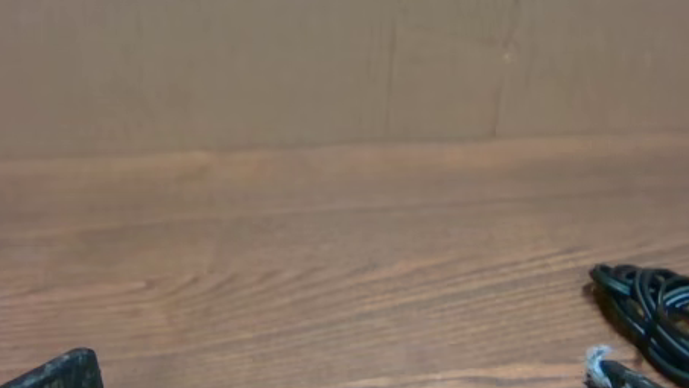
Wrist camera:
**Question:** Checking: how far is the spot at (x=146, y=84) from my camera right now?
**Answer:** 0.57 m

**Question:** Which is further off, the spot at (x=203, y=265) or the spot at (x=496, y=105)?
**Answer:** The spot at (x=496, y=105)

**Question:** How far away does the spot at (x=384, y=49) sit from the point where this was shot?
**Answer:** 0.59 m

